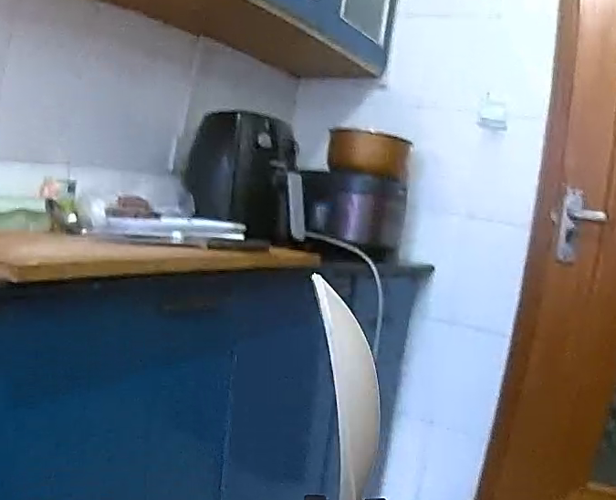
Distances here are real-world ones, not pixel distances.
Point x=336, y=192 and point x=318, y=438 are 0.60 metres apart.
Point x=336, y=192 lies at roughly 1.41 metres from the camera.
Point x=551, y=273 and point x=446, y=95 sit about 0.59 metres from each other.
